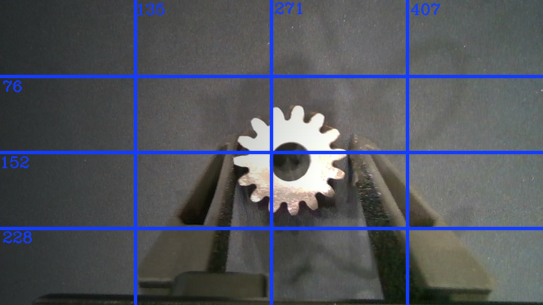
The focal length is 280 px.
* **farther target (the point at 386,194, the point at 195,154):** point at 195,154
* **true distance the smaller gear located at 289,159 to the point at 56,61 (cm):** 11.4
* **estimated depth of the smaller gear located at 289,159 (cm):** 12.6
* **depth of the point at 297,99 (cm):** 12.6
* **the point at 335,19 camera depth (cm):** 12.0
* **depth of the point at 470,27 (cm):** 12.1
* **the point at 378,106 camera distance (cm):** 12.7
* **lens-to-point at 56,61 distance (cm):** 12.2
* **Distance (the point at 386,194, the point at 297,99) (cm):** 5.9
